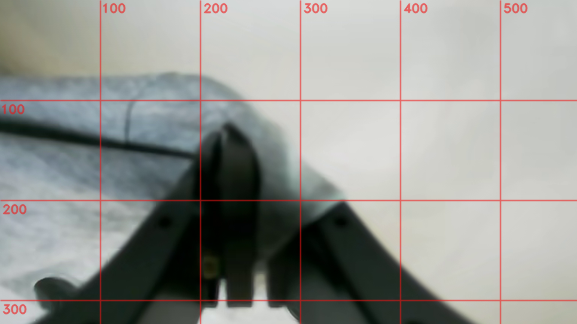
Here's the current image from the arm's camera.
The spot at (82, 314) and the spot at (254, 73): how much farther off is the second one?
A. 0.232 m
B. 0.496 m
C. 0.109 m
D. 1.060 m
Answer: B. 0.496 m
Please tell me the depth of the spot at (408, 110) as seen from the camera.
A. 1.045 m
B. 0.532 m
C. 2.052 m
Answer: B. 0.532 m
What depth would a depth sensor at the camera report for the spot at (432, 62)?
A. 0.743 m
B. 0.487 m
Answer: B. 0.487 m
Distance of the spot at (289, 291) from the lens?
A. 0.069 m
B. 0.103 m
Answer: B. 0.103 m
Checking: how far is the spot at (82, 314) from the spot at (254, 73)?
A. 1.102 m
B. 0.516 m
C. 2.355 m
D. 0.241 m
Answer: B. 0.516 m
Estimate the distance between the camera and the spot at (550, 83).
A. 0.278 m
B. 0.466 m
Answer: B. 0.466 m
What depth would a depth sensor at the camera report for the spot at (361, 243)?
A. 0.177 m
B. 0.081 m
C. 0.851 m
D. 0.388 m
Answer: B. 0.081 m
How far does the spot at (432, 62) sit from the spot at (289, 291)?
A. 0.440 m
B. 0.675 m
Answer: A. 0.440 m
